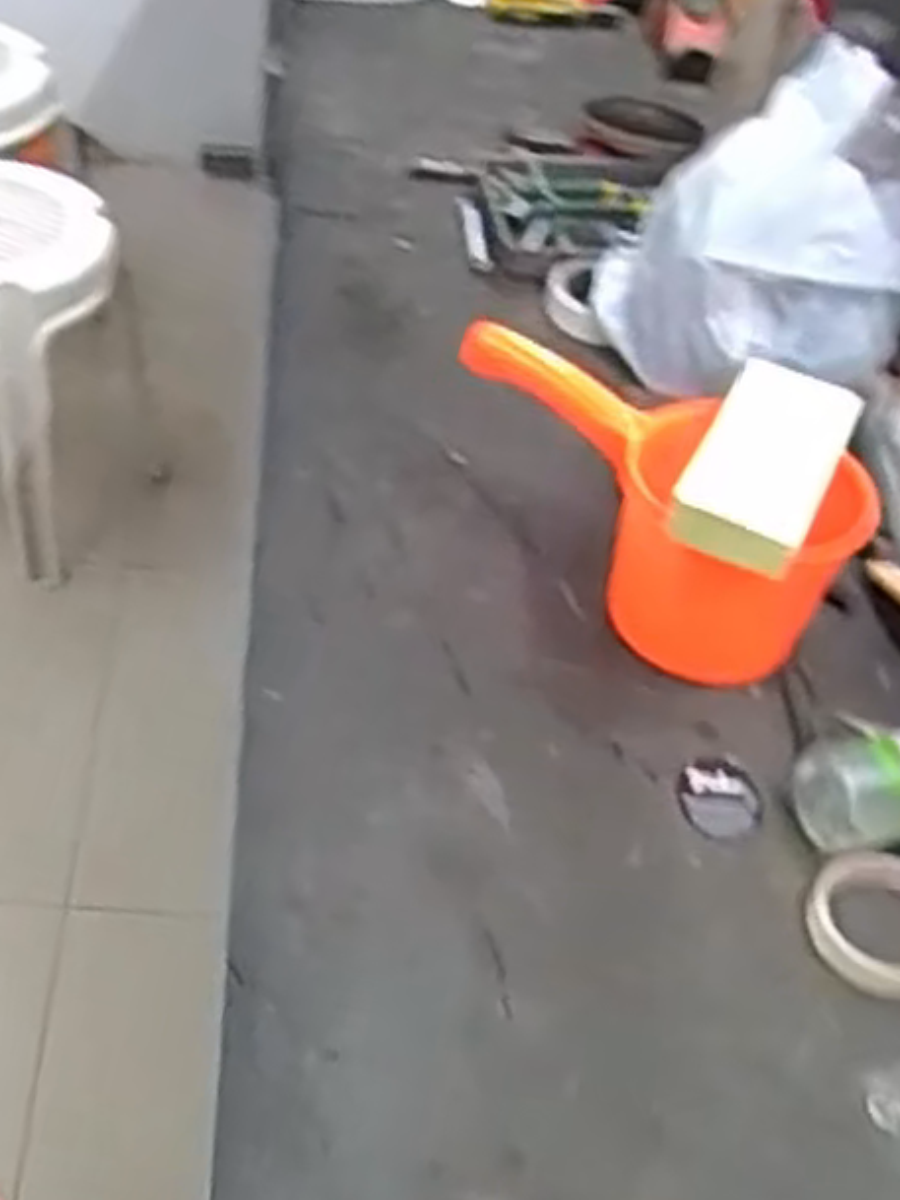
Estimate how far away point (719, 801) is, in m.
0.860
